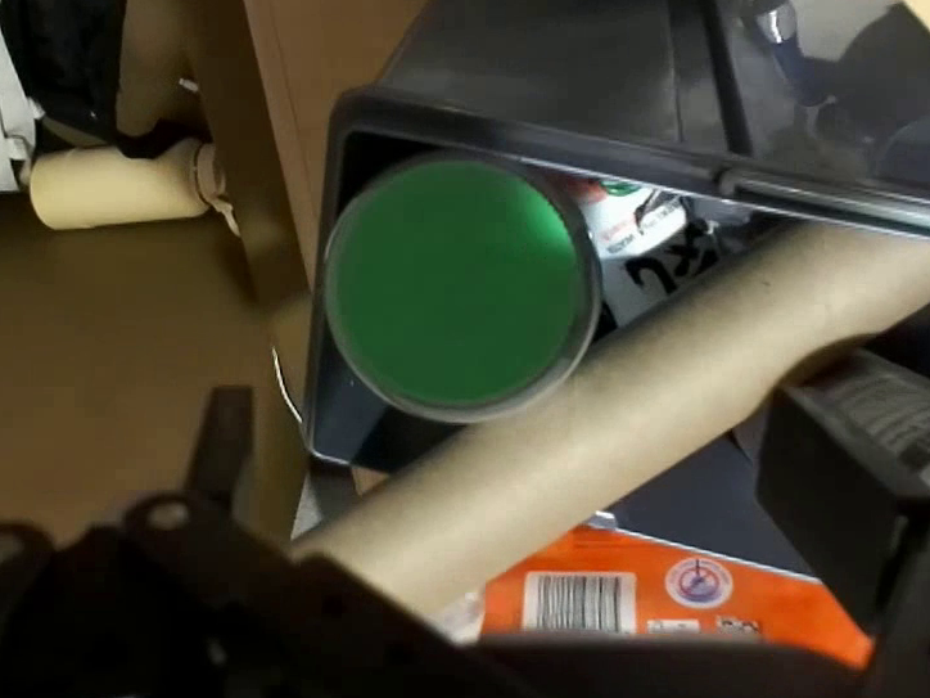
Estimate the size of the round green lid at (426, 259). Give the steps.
Physical size ≈ 6.6 cm
Edges: (361, 194), (548, 381)
Size in the image = √((548 - 361)² + (381 - 194)²) = 264 px
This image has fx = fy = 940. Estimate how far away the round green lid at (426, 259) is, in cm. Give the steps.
Distance = focal length · physical size / size in the image = 940 · 6.6 / 264 = 23.5 cm
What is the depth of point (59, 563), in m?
0.110
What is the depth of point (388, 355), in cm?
24.4
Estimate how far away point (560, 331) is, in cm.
23.2
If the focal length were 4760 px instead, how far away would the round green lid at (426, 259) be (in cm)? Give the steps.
Distance = focal length · physical size / size in the image = 4760 · 6.6 / 264 = 119.0 cm
